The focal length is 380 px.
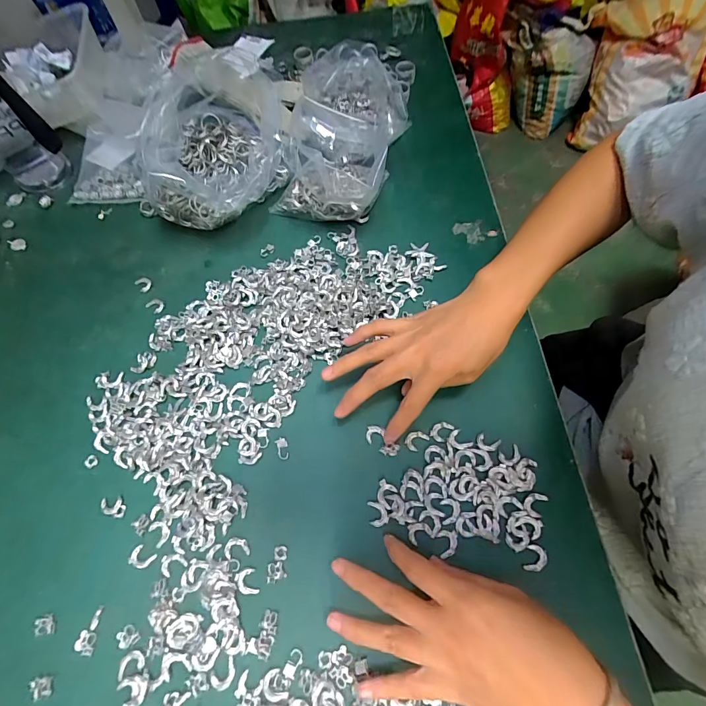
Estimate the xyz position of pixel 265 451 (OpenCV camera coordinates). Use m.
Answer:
(-0.075, 0.084, 0.322)

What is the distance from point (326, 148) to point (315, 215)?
6.9cm

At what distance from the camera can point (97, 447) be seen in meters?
0.330

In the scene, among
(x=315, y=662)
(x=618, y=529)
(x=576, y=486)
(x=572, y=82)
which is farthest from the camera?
(x=572, y=82)

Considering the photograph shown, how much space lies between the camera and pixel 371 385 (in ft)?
0.975

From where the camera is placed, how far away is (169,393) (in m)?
0.344

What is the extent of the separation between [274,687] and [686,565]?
10.48 inches

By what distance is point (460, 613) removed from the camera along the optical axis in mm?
220

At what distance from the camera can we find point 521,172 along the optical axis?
1.464 m

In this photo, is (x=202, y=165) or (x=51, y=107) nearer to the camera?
(x=202, y=165)

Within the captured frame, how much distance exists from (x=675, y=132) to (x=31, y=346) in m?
0.574

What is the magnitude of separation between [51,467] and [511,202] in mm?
1552

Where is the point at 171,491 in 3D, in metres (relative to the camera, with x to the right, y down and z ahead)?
(-0.147, 0.113, 0.307)

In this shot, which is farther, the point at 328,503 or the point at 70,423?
the point at 70,423

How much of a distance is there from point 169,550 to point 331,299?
0.253 meters

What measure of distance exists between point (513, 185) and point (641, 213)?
1.324 m

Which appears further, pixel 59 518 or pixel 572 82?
pixel 572 82

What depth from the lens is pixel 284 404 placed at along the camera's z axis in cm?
33.3

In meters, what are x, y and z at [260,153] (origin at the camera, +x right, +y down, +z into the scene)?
(-0.099, -0.214, 0.404)

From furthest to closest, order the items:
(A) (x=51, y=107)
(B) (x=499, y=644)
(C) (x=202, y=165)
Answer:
(A) (x=51, y=107) > (C) (x=202, y=165) > (B) (x=499, y=644)

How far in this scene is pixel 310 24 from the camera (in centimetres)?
58.7

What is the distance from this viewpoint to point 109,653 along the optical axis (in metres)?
0.267

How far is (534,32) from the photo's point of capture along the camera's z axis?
52.20 inches
